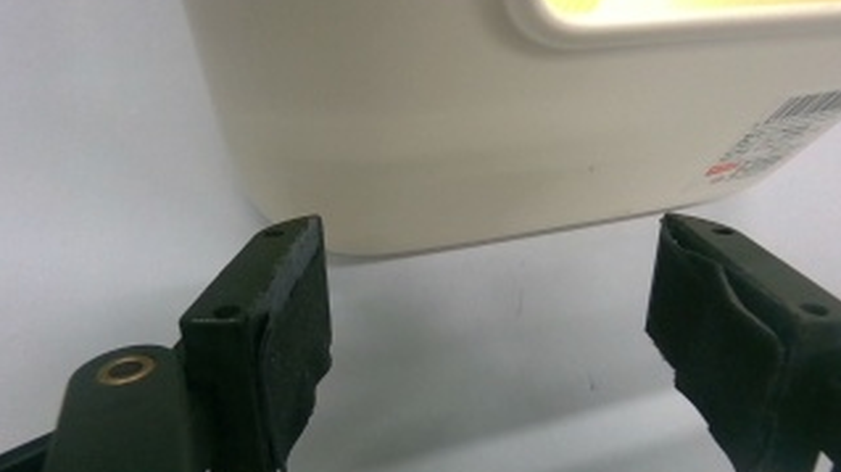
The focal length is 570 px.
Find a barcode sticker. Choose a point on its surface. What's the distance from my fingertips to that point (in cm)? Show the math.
Where the fingertips would meet: at (476, 255), depth ≈ 10.8 cm
Barcode sticker: at (802, 117), depth ≈ 13.4 cm
Ahead = object depth − fingertip depth = 13.4 − 10.8 = 2.6 cm
Right of the fingertips ≈ 7.8 cm
Down from the fingertips ≈ -3.4 cm
Distance = √(ahead² + right² + down²) = √(2.6² + 7.8² + (-3.4)²) = 8.9 cm
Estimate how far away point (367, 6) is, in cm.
7.4
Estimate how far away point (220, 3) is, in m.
0.08
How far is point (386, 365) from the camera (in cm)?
14.6
